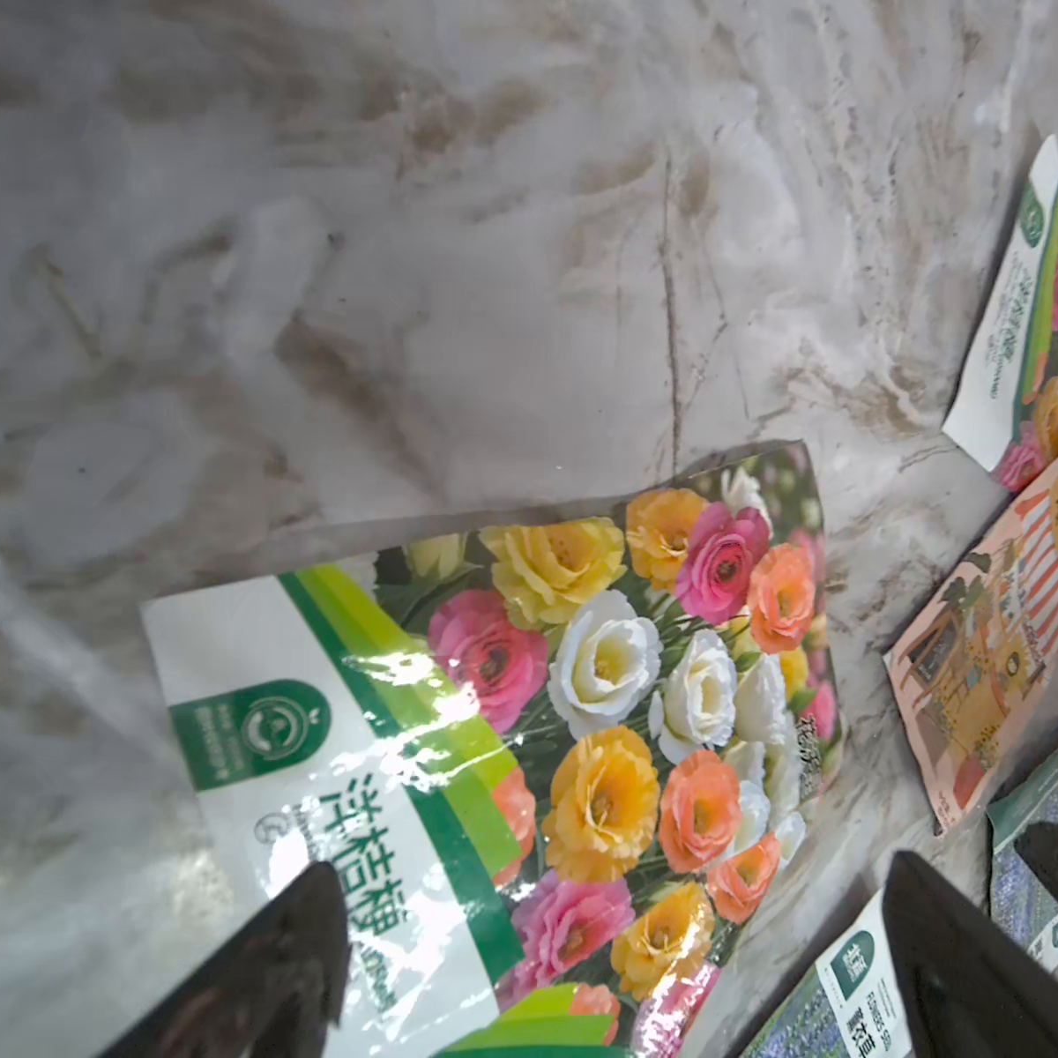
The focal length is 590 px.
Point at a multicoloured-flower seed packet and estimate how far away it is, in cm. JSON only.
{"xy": [519, 718], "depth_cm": 14.4}
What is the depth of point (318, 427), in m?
0.112
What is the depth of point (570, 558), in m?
0.143
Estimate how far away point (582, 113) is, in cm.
13.3
